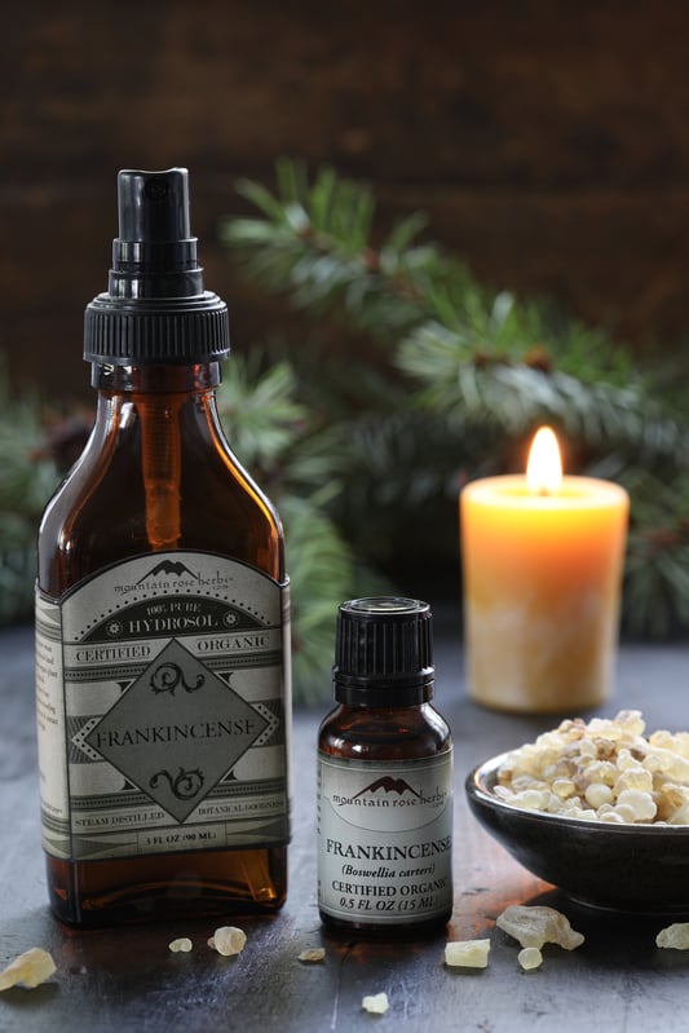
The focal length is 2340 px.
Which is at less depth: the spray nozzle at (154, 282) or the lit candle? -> spray nozzle
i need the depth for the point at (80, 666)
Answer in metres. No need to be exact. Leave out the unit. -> 0.48
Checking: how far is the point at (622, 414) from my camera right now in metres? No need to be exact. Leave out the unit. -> 0.72
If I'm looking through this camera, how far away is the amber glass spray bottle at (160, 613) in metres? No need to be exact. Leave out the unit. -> 0.48
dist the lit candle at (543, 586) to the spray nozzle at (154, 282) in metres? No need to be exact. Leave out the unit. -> 0.20
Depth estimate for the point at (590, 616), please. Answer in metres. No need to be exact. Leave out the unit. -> 0.65
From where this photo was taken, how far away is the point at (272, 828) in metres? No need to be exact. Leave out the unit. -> 0.50
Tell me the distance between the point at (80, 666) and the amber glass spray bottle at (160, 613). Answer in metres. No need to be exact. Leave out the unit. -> 0.02
